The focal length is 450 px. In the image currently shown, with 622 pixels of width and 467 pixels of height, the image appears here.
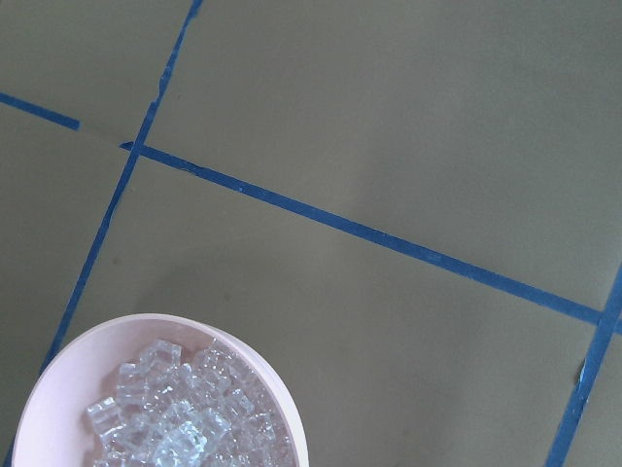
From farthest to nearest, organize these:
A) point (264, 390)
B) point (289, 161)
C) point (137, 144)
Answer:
point (137, 144)
point (289, 161)
point (264, 390)

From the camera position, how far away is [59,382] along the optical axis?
0.31 meters

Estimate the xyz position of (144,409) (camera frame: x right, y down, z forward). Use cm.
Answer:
(-12.5, 13.2, 33.4)

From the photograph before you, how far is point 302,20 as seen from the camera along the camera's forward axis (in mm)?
389

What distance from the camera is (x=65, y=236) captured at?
423mm

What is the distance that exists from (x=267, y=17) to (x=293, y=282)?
235mm

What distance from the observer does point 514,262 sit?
323 mm

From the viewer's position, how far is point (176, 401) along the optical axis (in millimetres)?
327

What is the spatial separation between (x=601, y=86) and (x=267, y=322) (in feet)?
1.00

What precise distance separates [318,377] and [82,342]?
6.67 inches

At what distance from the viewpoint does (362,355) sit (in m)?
0.34

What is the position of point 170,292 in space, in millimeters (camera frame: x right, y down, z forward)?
(-122, 52, 388)

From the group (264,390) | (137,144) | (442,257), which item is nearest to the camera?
(264,390)

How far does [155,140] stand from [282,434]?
10.82 inches

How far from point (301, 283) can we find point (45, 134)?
0.30 meters

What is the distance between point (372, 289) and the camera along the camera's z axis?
346mm

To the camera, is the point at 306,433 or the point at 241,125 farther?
the point at 241,125

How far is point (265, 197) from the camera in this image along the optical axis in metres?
0.38

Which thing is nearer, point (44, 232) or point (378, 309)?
point (378, 309)

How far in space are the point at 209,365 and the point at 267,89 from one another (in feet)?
0.76

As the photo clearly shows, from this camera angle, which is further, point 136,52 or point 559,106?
point 136,52

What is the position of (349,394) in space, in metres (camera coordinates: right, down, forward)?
(0.028, 0.123, 0.340)

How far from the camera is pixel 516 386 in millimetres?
312
